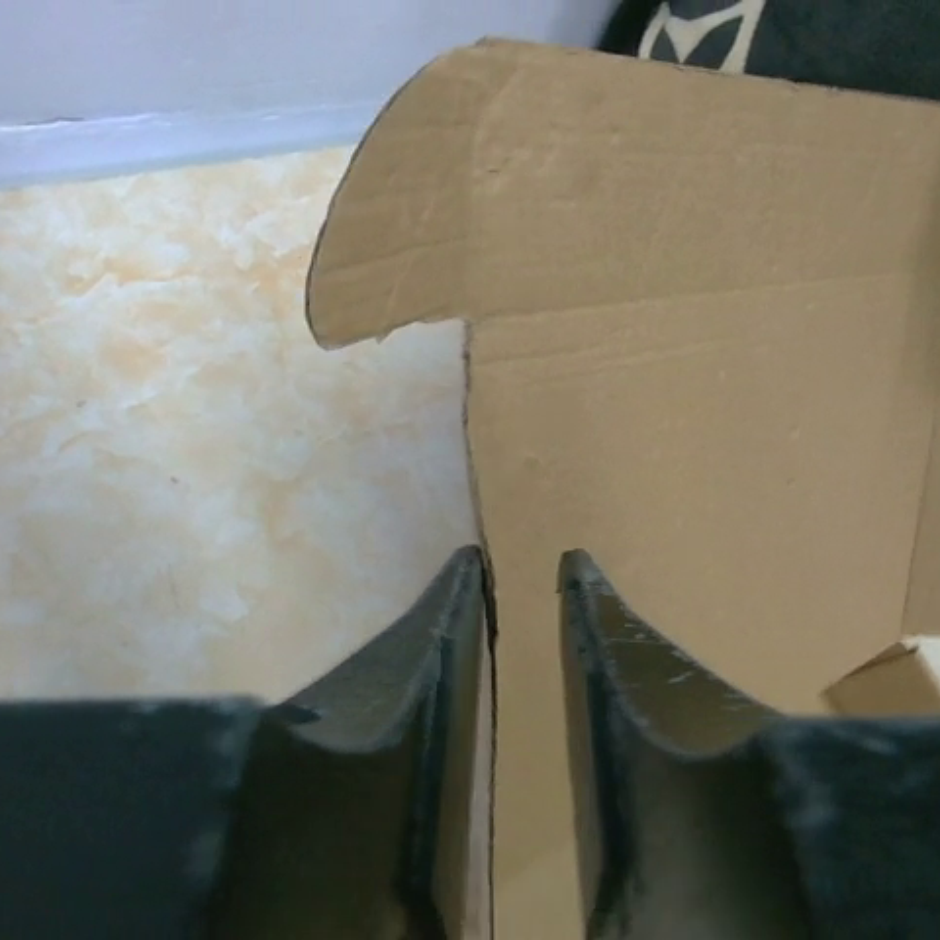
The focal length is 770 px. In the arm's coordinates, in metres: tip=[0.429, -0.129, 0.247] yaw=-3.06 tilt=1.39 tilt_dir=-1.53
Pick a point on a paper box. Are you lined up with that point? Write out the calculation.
Paper box: at (678, 288)
Going straight down, the gripper lands at: (407, 755)
Gap right in the picture ≈ 0.036 m
Gap up in the picture ≈ 0.077 m
Picture right, in the arm's axes = (cos(yaw), sin(yaw)) = (cos(-3.06), sin(-3.06)) = (-0.997, -0.082)
Picture up, in the arm's axes = (-sin(yaw), cos(yaw)) = (0.082, -0.997)
Move = gap right × picture right + gap up × picture up = 0.036 × (-0.997, -0.082) + 0.077 × (0.082, -0.997) = (-0.030, -0.080) m
Goal = tip + move = (0.429, -0.129) + (-0.030, -0.080) = (0.399, -0.209) m
Length of the move = √((-0.030)² + (-0.080)²) = 0.085 m
Lined up (within 0.02 m)? 0.085 ≥ 0.02, so no
